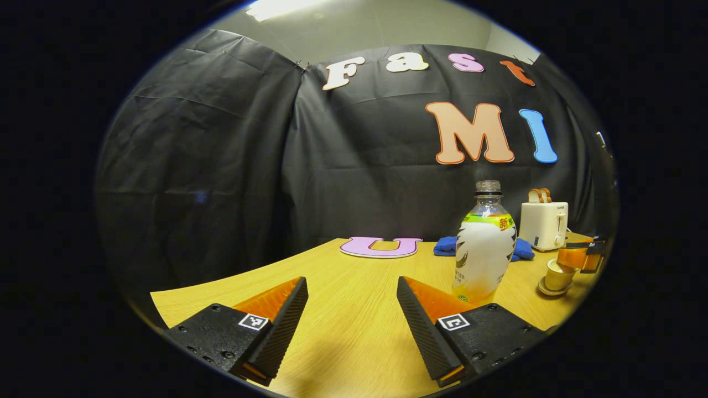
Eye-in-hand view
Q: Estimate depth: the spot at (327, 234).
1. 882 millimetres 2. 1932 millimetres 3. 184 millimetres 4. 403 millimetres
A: 1
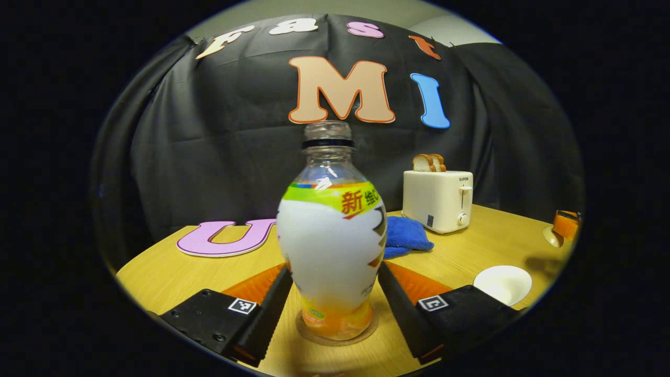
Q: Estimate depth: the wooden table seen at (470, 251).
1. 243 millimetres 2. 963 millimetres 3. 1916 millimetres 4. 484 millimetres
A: 1
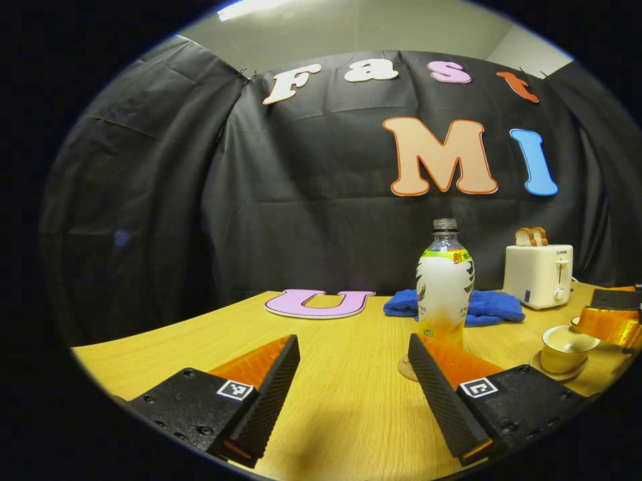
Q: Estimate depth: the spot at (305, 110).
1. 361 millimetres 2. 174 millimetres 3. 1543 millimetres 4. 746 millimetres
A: 4
